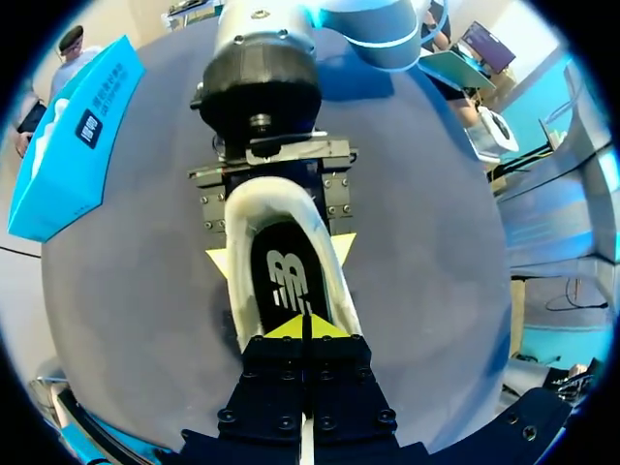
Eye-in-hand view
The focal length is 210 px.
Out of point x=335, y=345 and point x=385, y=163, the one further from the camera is point x=385, y=163.
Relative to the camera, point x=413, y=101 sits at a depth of 27 cm.
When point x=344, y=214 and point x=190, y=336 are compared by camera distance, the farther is point x=190, y=336.
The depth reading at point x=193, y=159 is 21 cm.
